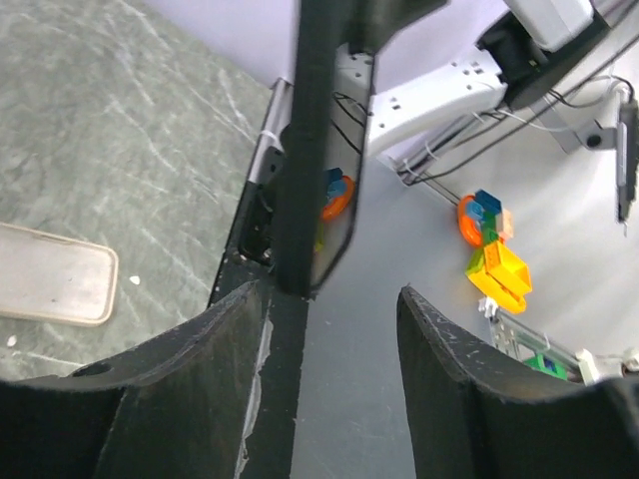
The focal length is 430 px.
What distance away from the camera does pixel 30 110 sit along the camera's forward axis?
44.3cm

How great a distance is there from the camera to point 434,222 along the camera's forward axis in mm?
838

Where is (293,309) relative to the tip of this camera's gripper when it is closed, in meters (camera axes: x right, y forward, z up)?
(-0.033, 0.355, -0.063)

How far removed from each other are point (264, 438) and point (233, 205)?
0.272 m

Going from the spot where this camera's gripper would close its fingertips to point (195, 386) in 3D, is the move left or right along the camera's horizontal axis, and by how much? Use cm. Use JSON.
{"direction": "left", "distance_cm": 2.8}

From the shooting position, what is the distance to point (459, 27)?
0.655 metres

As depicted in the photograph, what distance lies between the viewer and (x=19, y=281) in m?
0.356

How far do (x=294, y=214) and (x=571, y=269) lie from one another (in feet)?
4.992

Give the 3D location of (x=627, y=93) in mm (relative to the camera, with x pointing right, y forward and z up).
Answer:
(476, 632, 226)

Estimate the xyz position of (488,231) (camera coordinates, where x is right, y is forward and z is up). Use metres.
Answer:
(0.359, 0.891, 0.018)

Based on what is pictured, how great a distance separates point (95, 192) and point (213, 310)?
14.98 inches

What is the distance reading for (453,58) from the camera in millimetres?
693

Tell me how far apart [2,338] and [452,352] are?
36.3cm

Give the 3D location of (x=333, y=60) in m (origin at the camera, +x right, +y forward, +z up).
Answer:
(0.004, 0.102, 0.042)

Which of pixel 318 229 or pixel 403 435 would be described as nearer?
pixel 318 229

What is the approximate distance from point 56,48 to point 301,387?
1.531 ft

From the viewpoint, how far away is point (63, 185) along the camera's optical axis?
0.422m

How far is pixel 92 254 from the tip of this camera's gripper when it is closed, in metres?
0.328

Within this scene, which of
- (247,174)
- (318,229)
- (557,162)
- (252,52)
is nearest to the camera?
(318,229)

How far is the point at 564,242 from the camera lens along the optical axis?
4.158 ft

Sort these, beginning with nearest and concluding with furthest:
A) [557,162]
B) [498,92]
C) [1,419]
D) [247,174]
[1,419]
[498,92]
[247,174]
[557,162]

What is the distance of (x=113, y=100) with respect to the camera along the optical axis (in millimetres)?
512

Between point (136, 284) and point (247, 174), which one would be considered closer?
point (136, 284)

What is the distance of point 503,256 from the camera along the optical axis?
80.5cm

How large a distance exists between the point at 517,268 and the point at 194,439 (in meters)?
0.838

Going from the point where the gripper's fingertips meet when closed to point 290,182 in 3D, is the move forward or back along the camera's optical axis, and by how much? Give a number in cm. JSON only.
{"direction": "back", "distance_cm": 3.6}
